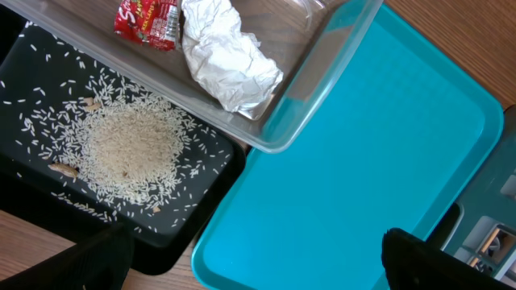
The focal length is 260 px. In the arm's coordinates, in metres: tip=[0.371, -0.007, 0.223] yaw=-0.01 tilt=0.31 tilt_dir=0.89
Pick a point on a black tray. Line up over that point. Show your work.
Black tray: pixel (31, 71)
Where the gripper would land: (222, 133)
Offset right in the image ≈ -0.191 m
Offset up in the image ≈ 0.069 m
Image right, in the arm's axes = (cos(yaw), sin(yaw)) = (cos(-0.01), sin(-0.01)) = (1.000, -0.010)
Image up, in the arm's axes = (-sin(yaw), cos(yaw)) = (0.010, 1.000)
Move = offset right * image right + offset up * image up = -0.191 * (1.000, -0.010) + 0.069 * (0.010, 1.000) = (-0.190, 0.071) m
Target = tip + move = (0.371, -0.007) + (-0.190, 0.071) = (0.181, 0.064) m
Distance to move = sqrt((-0.190)^2 + 0.071^2) = 0.203 m
Lined up to begin with (within 0.02 m)? 0.203 >= 0.02, so no
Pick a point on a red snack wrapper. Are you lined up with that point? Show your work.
Red snack wrapper: pixel (147, 17)
Where the gripper would land: (222, 133)
Offset right in the image ≈ -0.071 m
Offset up in the image ≈ 0.122 m
Image right, in the arm's axes = (cos(yaw), sin(yaw)) = (cos(-0.01), sin(-0.01)) = (1.000, -0.010)
Image up, in the arm's axes = (-sin(yaw), cos(yaw)) = (0.010, 1.000)
Move = offset right * image right + offset up * image up = -0.071 * (1.000, -0.010) + 0.122 * (0.010, 1.000) = (-0.070, 0.123) m
Target = tip + move = (0.371, -0.007) + (-0.070, 0.123) = (0.301, 0.116) m
Distance to move = sqrt((-0.070)^2 + 0.123^2) = 0.142 m
Lined up (within 0.02 m)? 0.142 >= 0.02, so no
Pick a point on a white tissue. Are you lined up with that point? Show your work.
White tissue: pixel (237, 75)
Where the gripper would land: (222, 133)
Offset right in the image ≈ 0.014 m
Offset up in the image ≈ 0.066 m
Image right, in the arm's axes = (cos(yaw), sin(yaw)) = (cos(-0.01), sin(-0.01)) = (1.000, -0.010)
Image up, in the arm's axes = (-sin(yaw), cos(yaw)) = (0.010, 1.000)
Move = offset right * image right + offset up * image up = 0.014 * (1.000, -0.010) + 0.066 * (0.010, 1.000) = (0.015, 0.066) m
Target = tip + move = (0.371, -0.007) + (0.015, 0.066) = (0.386, 0.059) m
Distance to move = sqrt(0.015^2 + 0.066^2) = 0.068 m
Lined up (within 0.02 m)? 0.068 >= 0.02, so no
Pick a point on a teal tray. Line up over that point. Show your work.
Teal tray: pixel (372, 174)
Where the gripper would land: (222, 133)
Offset right in the image ≈ 0.206 m
Offset up in the image ≈ -0.062 m
Image right, in the arm's axes = (cos(yaw), sin(yaw)) = (cos(-0.01), sin(-0.01)) = (1.000, -0.010)
Image up, in the arm's axes = (-sin(yaw), cos(yaw)) = (0.010, 1.000)
Move = offset right * image right + offset up * image up = 0.206 * (1.000, -0.010) + (-0.062) * (0.010, 1.000) = (0.205, -0.064) m
Target = tip + move = (0.371, -0.007) + (0.205, -0.064) = (0.576, -0.071) m
Distance to move = sqrt(0.205^2 + (-0.064)^2) = 0.215 m
Lined up to begin with (within 0.02 m)? 0.215 >= 0.02, so no
